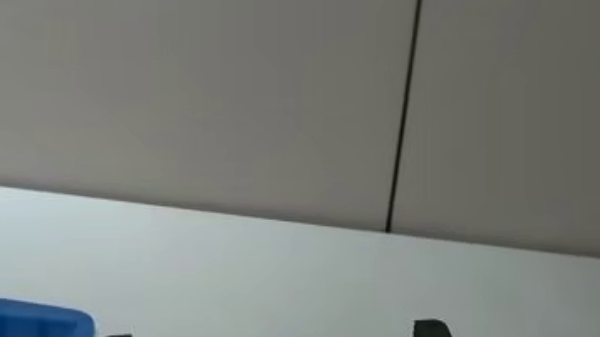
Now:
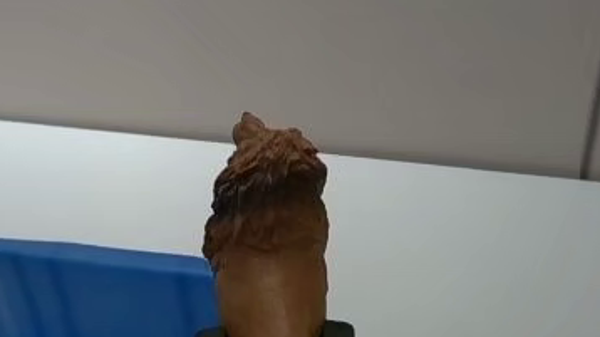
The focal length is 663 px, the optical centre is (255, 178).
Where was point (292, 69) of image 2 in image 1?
[131, 126]
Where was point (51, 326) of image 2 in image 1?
out of view
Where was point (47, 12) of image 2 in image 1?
out of view
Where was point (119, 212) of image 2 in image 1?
out of view
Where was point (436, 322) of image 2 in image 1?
out of view
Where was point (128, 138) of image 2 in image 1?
out of view
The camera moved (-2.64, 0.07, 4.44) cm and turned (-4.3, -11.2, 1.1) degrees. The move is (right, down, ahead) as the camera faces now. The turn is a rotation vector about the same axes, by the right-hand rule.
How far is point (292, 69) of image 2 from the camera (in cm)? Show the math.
Match in image 1: (131, 126)
Lens distortion: small
With the camera's turn undone = (131, 126) rotated by (4.3, 11.2, -1.1) degrees = (260, 78)
Parallax in x = 260 − 292 = -32 px
Pixels from centre = 260 − 255 = 5 px
Depth = (focal length × move right − pixels from centre × move ahead) / parallax = (663 × (-2.64) − 5 × 4.44) / (-32) = (-1750.32 − 22.2) / (-32) = -1772.52 / (-32) = 55.4 cm
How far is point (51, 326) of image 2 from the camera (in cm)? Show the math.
Match in image 1: out of view, so can't triangulate
Estimated depth ≈ 37.1 cm
